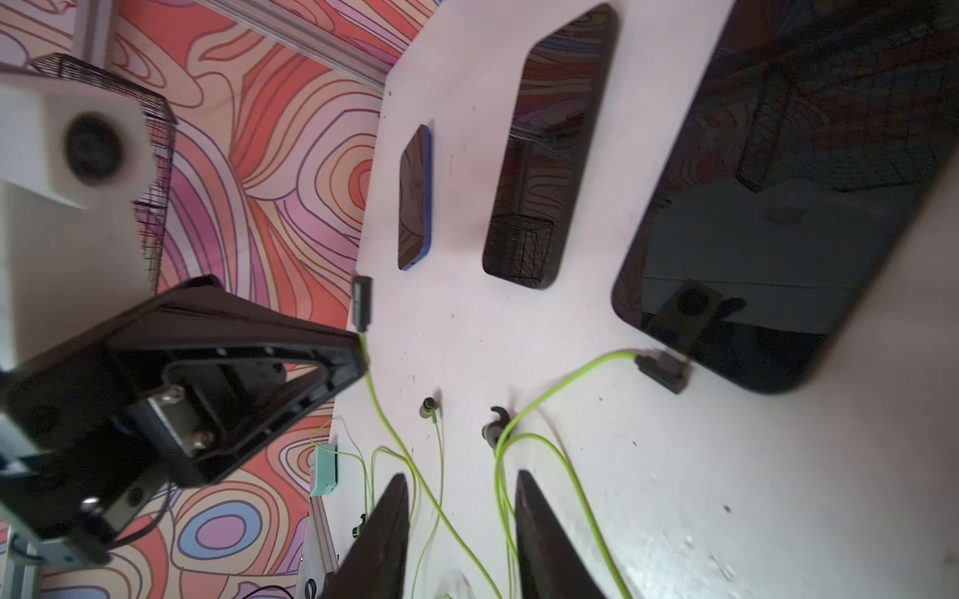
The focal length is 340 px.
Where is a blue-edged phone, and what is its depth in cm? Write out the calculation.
Location: (417, 154)
Edges: (414, 264), (416, 131)
Apparent size = √((416 − 414)² + (264 − 131)²) = 133 px
True size ≈ 15.3 cm
Depth = focal length × true size ÷ apparent size = 340 × 15.3 ÷ 133 = 39.1 cm
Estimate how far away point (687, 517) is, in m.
0.13
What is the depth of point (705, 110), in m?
0.13
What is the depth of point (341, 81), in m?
0.61
